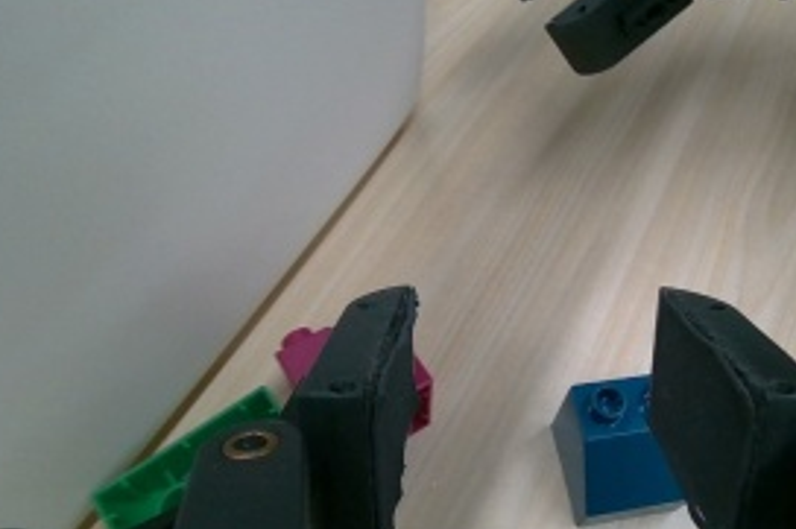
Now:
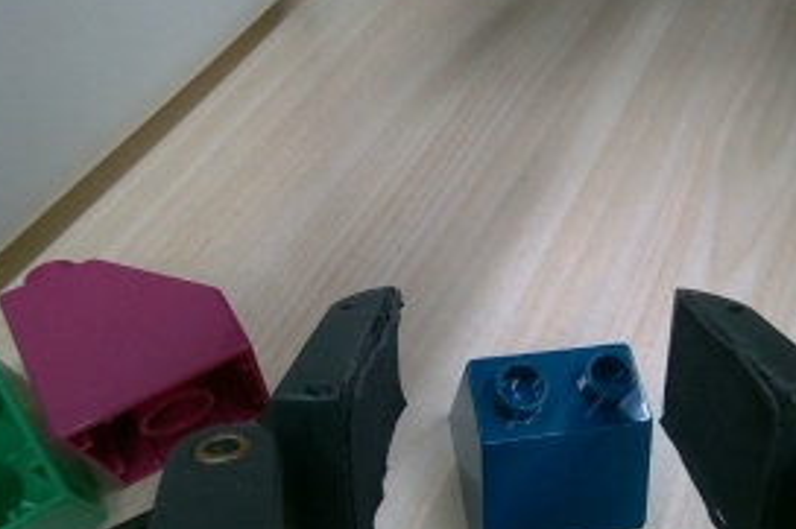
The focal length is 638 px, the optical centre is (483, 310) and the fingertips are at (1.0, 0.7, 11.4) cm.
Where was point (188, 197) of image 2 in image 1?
[354, 274]
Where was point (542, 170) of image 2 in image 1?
[606, 241]
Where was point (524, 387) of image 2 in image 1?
[610, 402]
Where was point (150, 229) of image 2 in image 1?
[331, 299]
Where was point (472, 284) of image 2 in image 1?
[560, 331]
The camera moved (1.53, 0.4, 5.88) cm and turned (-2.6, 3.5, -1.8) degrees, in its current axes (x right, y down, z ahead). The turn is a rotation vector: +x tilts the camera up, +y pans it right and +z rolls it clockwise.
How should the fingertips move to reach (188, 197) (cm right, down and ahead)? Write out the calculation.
In image 1: (354, 274)
Lens distortion: small
With the camera's turn undone = (354, 274) rotated by (2.6, -3.5, 1.8) degrees = (314, 239)
Shift in x = 314 - 188 = 126 px
Pixels from centre = 314 - 483 = -169 px
Depth = (focal length × move right - pixels from centre × move ahead) / shift = (638 × 1.53 - (-169) × 5.88) / 126 = (976.14 - (-993.72)) / 126 = 1969.86 / 126 = 15.6 cm
Right of the camera = (x - centre x) × depth / focal length = (188 - 483) × 15.6 / 638 = -7.2 cm
Down from the camera = (y - centre y) × depth / focal length = (197 - 310) × 15.6 / 638 = -2.8 cm
From the fingertips = (right, down, depth) - fingertips = (-7.2, -2.8, 15.6) - (1.0, 0.7, 11.4) = (-8.2, -3.5, 4.2) cm
Would the fingertips close on that exact spot? no
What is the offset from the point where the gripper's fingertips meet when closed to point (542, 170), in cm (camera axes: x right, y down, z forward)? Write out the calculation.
In image 1: (606, 241)
Lens distortion: small
With the camera's turn undone = (606, 241) rotated by (2.6, -3.5, 1.8) degrees = (569, 216)
Shift in y = 216 - 170 = 46 px
Pixels from centre = 216 - 310 = -94 px
Depth = (focal length × move down - pixels from centre × move ahead) / shift = (638 × 0.4 - (-94) × 5.88) / 46 = (255.2 - (-552.72)) / 46 = 807.92 / 46 = 17.6 cm
Right of the camera = (x - centre x) × depth / focal length = (542 - 483) × 17.6 / 638 = 1.6 cm
Down from the camera = (y - centre y) × depth / focal length = (170 - 310) × 17.6 / 638 = -3.9 cm
From the fingertips = (right, down, depth) - fingertips = (1.6, -3.9, 17.6) - (1.0, 0.7, 11.4) = (0.6, -4.6, 6.2) cm
Would the fingertips close on that exact spot? no
